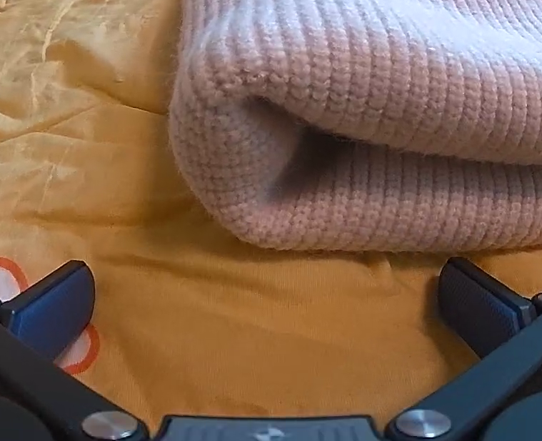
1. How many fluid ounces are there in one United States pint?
There are 16 fluid ounces in one United States pint.
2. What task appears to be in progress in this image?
A gripper appears to be handling or folding a soft knitted item.
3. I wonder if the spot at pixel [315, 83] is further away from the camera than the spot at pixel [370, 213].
No
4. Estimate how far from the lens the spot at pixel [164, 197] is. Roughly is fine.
17 centimetres
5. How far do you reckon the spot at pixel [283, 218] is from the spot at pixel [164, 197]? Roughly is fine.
5 centimetres
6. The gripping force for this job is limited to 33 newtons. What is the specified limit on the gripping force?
33 newtons
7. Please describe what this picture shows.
A folded, pale pink knitted item lies on a wrinkled, orange-brown surface, with the two dark fingers of a gripper visible at the lower edge.
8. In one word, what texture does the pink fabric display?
Ribbed
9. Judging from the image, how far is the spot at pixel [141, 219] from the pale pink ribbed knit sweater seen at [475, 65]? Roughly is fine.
11 centimetres
